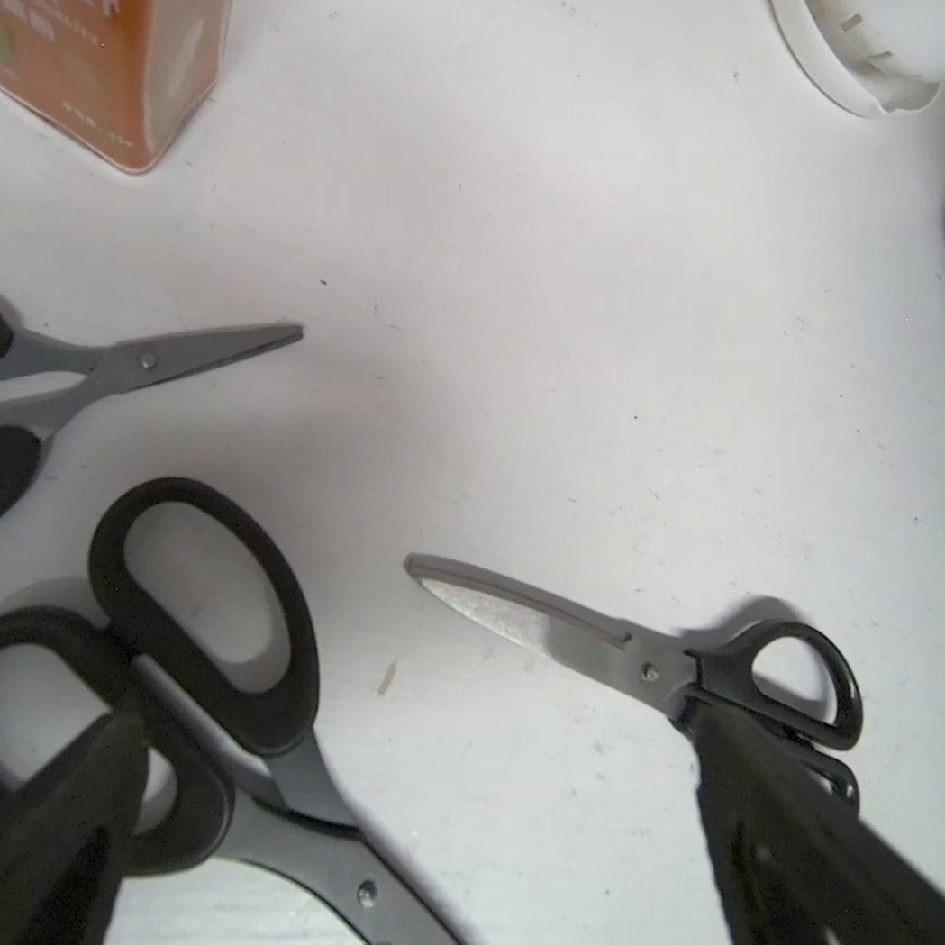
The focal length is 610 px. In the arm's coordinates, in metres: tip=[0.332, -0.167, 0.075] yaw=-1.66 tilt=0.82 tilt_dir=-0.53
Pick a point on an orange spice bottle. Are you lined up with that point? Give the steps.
Orange spice bottle: pixel (92, 5)
Going straight down, the gripper lands at: (325, 677)
Offset right in the picture ≈ -0.062 m
Offset up in the picture ≈ 0.116 m
Picture right, in the arm's axes = (cos(yaw), sin(yaw)) = (cos(-1.66), sin(-1.66)) = (-0.089, -0.996)
Picture up, in the arm's axes = (-sin(yaw), cos(yaw)) = (0.996, -0.089)
Move = offset right × picture right + offset up × picture up = -0.062 × (-0.089, -0.996) + 0.116 × (0.996, -0.089) = (0.121, 0.051) m
Goal = tip + move = (0.332, -0.167) + (0.121, 0.051) = (0.453, -0.116) m
Length of the move = √(0.121² + 0.051²) = 0.131 m
Lined up (within 0.02 m)? 0.131 ≥ 0.02, so no
